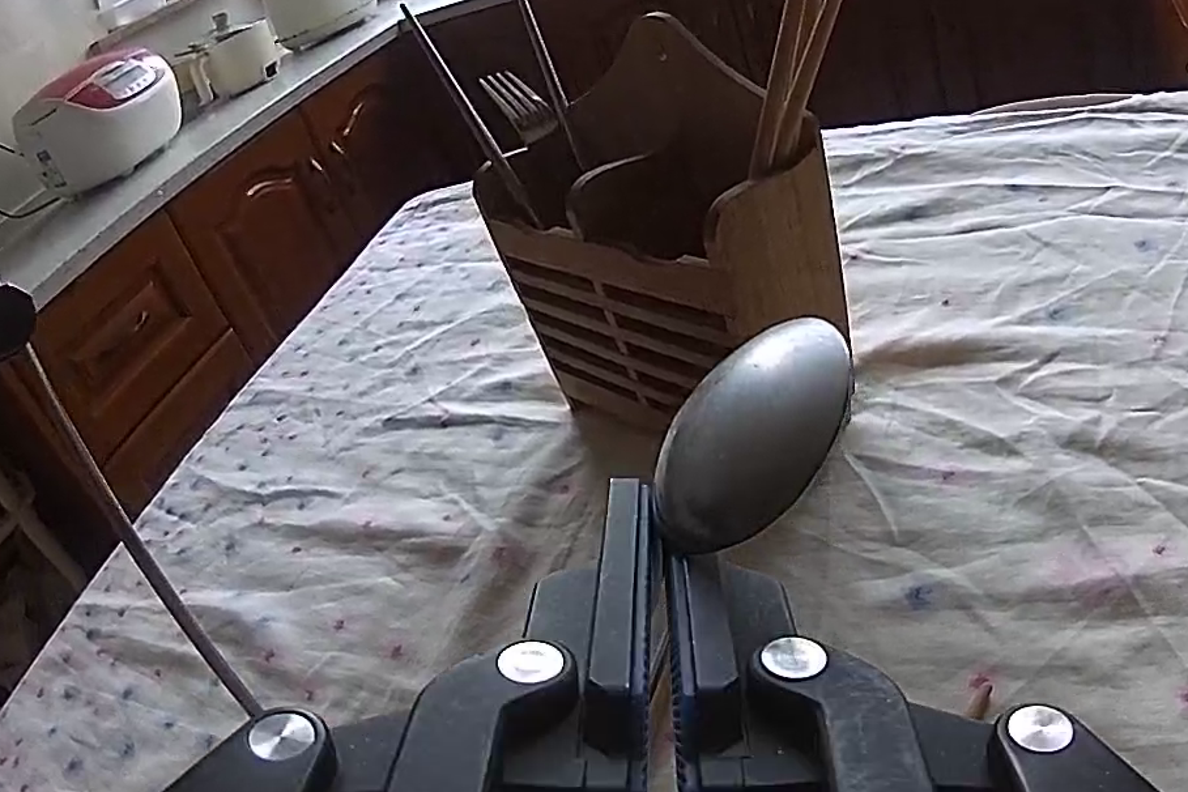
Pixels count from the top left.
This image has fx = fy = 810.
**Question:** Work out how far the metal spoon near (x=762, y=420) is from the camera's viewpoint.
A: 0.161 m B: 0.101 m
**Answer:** B

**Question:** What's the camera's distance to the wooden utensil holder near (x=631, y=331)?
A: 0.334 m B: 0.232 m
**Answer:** A

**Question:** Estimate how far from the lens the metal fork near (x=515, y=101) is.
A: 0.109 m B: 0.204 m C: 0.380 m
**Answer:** C

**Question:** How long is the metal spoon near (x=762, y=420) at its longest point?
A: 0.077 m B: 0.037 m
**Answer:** B

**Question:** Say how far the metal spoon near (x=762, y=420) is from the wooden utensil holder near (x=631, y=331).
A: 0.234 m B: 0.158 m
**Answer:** A

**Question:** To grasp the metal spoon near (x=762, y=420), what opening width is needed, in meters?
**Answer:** 0.019 m

